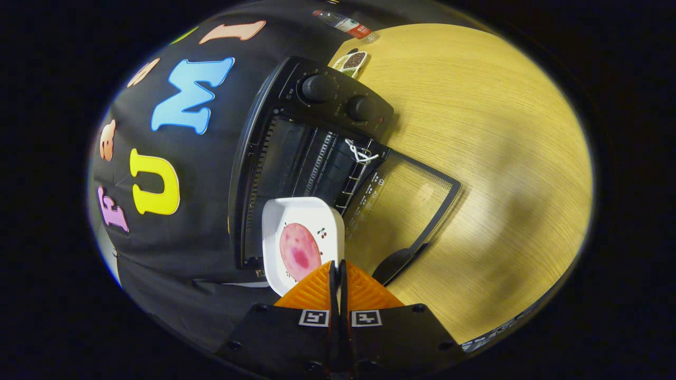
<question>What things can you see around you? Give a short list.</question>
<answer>Toaster oven, white dish, table, colorful letters, bottle</answer>
<question>Please report the distance between the lens and the oven door located at (409,198).</question>
<answer>20.9 cm</answer>
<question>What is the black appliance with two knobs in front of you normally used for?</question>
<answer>Toasting or baking food</answer>
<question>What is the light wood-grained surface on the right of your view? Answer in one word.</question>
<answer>Table</answer>
